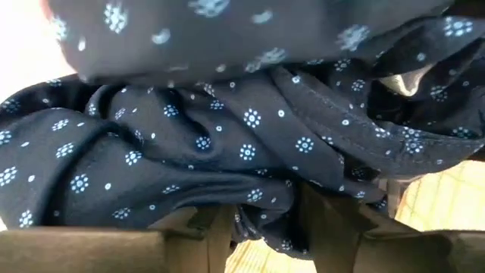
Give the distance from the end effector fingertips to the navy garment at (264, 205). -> About 0.032 meters straight-line.
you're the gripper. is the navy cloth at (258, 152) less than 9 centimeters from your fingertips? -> yes
